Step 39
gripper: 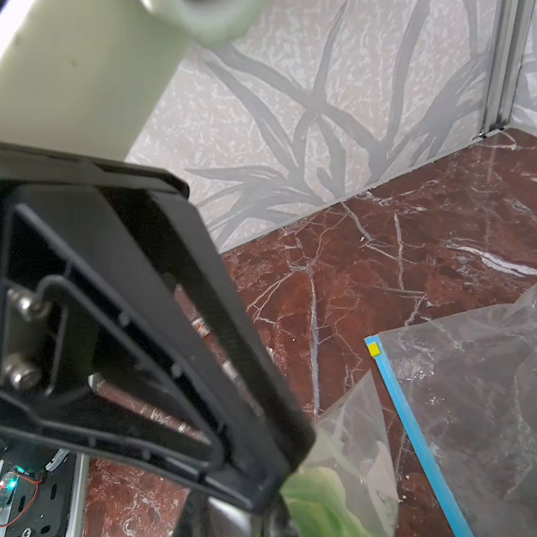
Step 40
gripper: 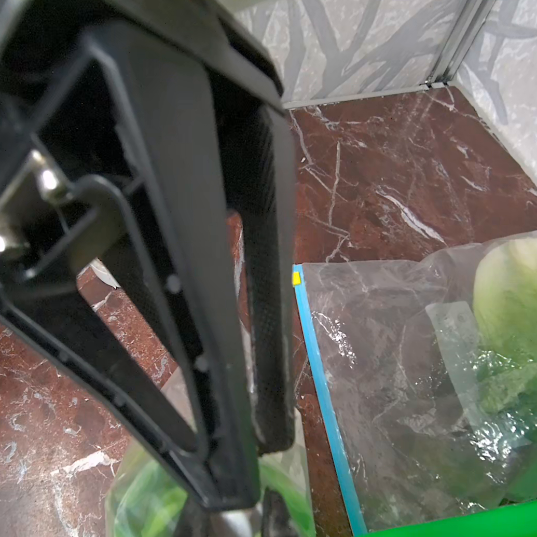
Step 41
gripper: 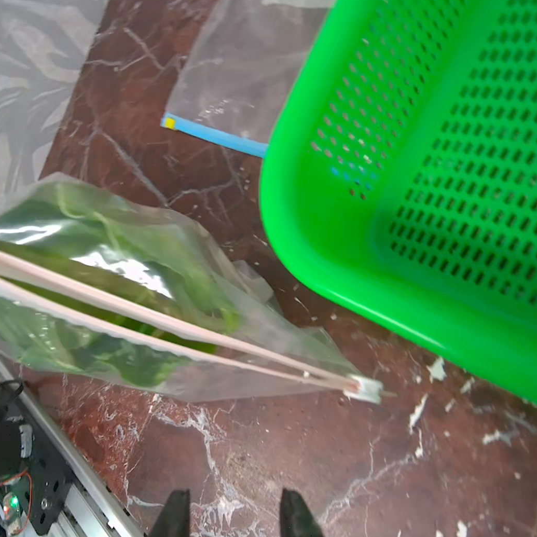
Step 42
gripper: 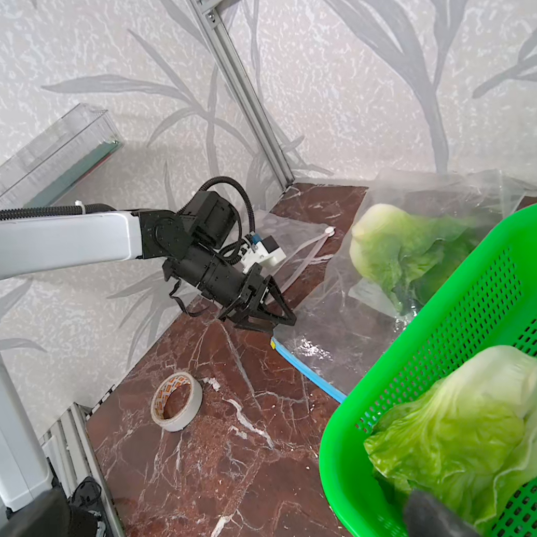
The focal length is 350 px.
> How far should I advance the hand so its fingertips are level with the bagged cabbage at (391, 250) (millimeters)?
363 mm
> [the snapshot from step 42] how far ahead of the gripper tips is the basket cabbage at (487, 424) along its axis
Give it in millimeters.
139 mm
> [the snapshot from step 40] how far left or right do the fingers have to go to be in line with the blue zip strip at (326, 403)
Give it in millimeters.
right: 88 mm
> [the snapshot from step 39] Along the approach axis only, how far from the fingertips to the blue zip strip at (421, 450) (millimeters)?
158 mm
